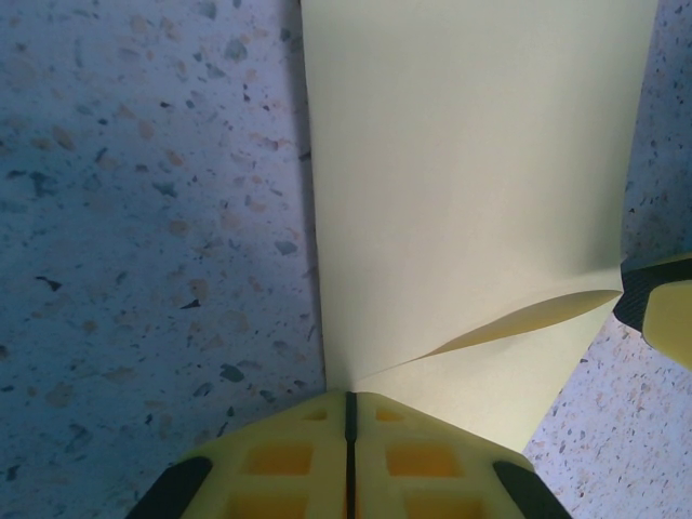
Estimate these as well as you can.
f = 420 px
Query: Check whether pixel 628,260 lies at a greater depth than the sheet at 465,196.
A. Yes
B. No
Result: A.
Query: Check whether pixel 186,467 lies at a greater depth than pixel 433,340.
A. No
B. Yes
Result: A.
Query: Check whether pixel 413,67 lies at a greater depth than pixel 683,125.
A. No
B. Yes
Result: A.
